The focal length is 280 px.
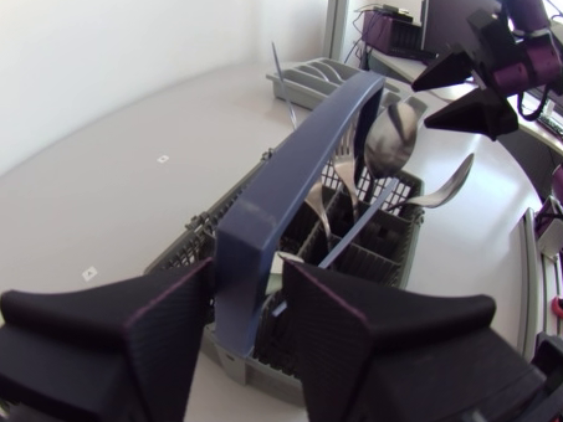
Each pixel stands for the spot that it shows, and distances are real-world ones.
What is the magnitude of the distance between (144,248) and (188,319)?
27.3cm

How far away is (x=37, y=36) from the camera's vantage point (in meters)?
0.30

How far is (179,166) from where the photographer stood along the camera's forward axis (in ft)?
1.39

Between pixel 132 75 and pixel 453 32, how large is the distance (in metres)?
1.34

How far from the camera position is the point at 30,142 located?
1.322 ft

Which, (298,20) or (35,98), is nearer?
(35,98)

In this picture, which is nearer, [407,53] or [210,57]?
[210,57]

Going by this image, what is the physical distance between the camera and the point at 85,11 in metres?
0.36

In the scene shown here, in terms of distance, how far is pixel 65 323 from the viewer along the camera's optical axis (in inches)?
1.34

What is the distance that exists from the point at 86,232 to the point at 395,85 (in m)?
0.95

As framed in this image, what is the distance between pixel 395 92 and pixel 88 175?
0.75 metres

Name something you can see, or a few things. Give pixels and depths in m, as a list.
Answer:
- blue handle (271,200): 0.085 m

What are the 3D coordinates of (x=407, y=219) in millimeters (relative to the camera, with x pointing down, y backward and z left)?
(9, -236, -113)

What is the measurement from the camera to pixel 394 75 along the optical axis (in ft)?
3.67

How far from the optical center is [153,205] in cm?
36.1

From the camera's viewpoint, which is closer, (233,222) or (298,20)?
(233,222)

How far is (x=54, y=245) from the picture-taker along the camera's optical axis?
0.29 meters

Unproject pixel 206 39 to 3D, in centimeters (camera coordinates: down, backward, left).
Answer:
(-50.2, -69.0, 20.6)
